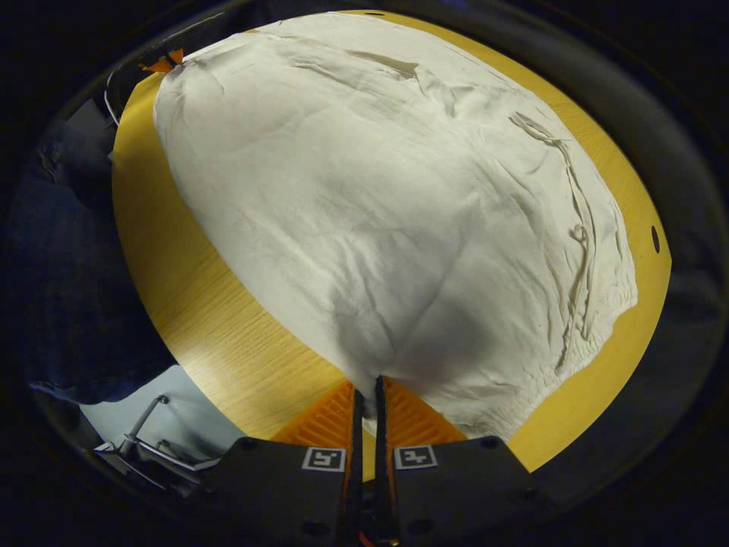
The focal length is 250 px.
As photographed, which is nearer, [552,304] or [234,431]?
[552,304]

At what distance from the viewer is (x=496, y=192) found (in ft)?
0.482

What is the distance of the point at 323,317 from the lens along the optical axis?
13.7 cm

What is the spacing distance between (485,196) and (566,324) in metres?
0.130

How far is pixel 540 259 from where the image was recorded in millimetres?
144

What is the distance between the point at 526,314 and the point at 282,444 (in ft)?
0.544

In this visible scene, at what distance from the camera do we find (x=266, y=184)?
14.1 cm

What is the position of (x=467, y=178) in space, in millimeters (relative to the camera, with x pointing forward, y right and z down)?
(147, 71, -75)

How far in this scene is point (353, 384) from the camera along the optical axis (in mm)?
131

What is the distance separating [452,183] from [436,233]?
4.4 centimetres

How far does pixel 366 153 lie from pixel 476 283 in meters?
0.119

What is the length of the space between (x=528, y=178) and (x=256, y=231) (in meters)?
0.206

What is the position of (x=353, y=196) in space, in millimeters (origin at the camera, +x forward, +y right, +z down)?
(142, -7, -53)

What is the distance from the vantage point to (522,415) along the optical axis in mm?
134

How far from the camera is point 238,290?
140 millimetres

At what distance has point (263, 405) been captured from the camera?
136 millimetres

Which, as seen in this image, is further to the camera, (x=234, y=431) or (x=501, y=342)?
(x=234, y=431)

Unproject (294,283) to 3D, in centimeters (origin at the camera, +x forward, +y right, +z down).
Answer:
(13.7, -4.1, 0.7)

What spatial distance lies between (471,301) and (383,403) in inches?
3.32

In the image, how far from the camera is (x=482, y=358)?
0.136 m

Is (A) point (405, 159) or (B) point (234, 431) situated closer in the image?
(A) point (405, 159)
